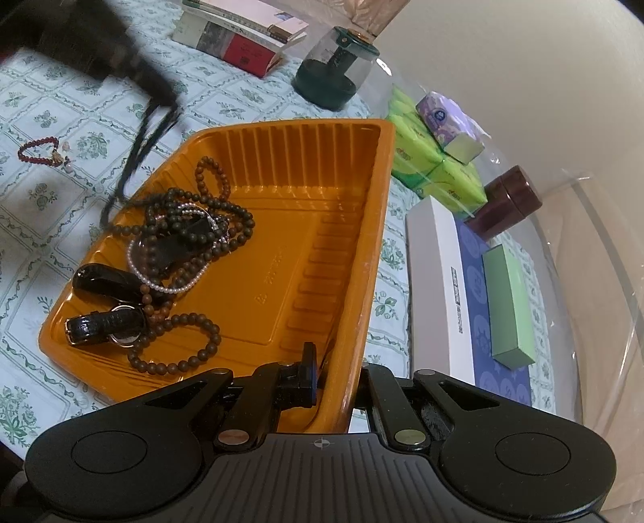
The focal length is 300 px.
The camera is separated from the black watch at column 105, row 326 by 6 in.
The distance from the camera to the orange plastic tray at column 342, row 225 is 9 in.
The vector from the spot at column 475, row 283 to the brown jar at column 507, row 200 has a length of 11 in.
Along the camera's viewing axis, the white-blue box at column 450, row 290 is 14 in out.
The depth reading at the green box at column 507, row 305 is 15 in.
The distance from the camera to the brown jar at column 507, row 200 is 21 in.
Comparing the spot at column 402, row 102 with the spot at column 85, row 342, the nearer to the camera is the spot at column 85, row 342.
